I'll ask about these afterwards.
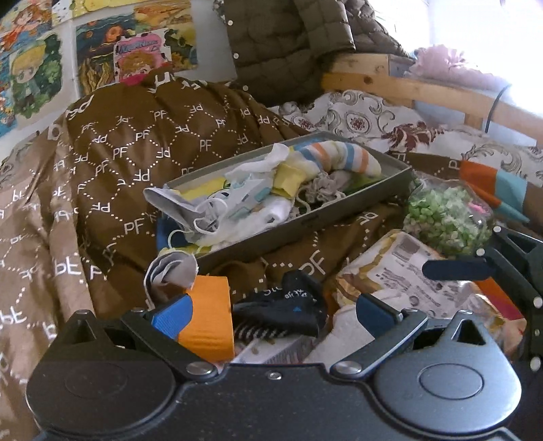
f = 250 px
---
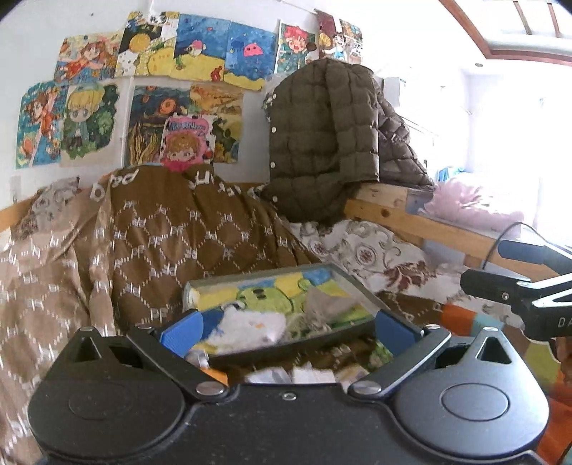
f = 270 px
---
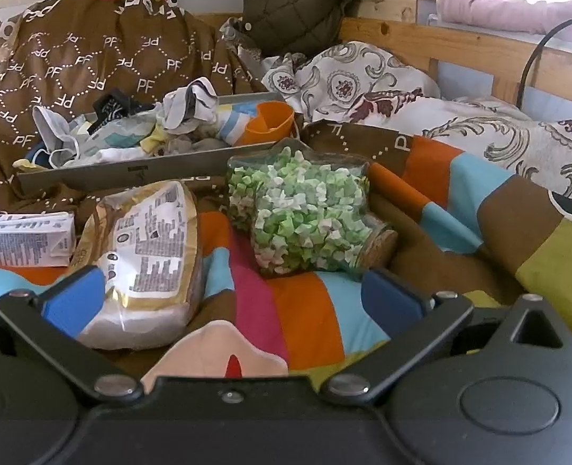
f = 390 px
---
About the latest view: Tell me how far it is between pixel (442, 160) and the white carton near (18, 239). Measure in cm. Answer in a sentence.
A straight line from pixel (442, 160) to the white carton near (18, 239) would be 54.7 centimeters long.
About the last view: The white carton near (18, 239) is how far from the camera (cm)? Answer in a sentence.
The depth of the white carton near (18, 239) is 38.0 centimeters.
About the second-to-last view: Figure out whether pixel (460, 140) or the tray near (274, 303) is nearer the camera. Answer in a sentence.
In the depth comparison of the tray near (274, 303) and pixel (460, 140), the closer one is the tray near (274, 303).
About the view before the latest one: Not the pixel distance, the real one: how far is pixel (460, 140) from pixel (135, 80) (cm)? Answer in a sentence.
The 3D distance between pixel (460, 140) and pixel (135, 80) comes to 278.3 centimeters.
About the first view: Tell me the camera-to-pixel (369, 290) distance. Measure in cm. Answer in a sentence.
The z-distance from the camera to pixel (369, 290) is 21.0 centimeters.
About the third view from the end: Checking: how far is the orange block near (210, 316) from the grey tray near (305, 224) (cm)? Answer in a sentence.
The Euclidean distance from the orange block near (210, 316) to the grey tray near (305, 224) measures 16.2 centimeters.
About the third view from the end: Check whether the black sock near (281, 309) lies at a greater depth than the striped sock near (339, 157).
No
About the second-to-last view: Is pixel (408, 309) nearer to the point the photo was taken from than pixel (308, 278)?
Yes
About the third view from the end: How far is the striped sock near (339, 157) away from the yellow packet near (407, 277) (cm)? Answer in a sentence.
The yellow packet near (407, 277) lies at a distance from the striped sock near (339, 157) of about 21.0 centimeters.
